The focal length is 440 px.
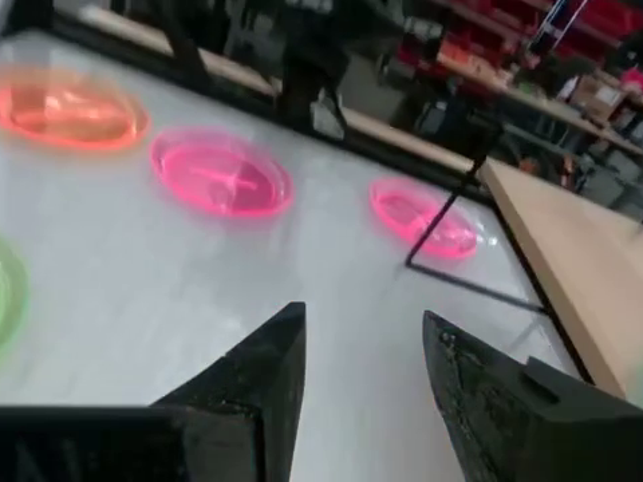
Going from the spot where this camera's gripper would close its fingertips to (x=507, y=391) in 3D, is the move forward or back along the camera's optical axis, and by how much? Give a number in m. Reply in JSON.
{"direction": "back", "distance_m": 0.044}

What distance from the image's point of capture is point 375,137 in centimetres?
70.4

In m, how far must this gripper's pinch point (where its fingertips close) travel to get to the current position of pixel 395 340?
0.291

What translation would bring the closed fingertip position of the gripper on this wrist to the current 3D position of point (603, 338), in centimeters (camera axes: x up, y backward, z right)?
(-3.3, -12.2, 14.1)

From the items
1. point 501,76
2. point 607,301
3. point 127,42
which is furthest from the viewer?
point 501,76

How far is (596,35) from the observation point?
11.482ft

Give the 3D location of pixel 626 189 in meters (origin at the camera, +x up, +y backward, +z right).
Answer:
(0.381, -3.198, 2.247)

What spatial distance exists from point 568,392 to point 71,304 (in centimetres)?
30.4

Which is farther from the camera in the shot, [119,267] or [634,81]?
[634,81]

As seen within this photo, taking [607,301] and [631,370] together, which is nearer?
[631,370]

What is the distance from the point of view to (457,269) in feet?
1.696

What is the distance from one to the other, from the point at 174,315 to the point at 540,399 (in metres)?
0.290

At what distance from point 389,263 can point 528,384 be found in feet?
1.347

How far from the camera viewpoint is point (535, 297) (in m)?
0.544

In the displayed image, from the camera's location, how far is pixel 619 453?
0.145 ft

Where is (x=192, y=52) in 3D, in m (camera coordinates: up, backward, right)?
(0.251, -0.574, -0.173)

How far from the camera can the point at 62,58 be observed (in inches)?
20.57

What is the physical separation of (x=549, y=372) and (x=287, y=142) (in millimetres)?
555

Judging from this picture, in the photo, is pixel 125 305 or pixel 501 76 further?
pixel 501 76

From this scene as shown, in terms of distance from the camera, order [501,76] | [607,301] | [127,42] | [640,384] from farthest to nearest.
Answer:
1. [501,76]
2. [127,42]
3. [607,301]
4. [640,384]

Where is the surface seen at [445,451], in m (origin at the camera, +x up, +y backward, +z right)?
(-0.156, -0.318, 0.091)

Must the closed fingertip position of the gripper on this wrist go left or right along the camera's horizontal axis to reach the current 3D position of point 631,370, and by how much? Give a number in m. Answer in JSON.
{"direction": "right", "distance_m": 0.146}

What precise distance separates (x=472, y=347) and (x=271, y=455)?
1.57 inches

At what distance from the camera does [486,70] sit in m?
2.910

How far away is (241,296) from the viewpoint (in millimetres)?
354

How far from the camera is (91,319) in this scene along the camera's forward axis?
28.5 cm

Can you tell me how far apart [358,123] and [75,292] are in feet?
1.775
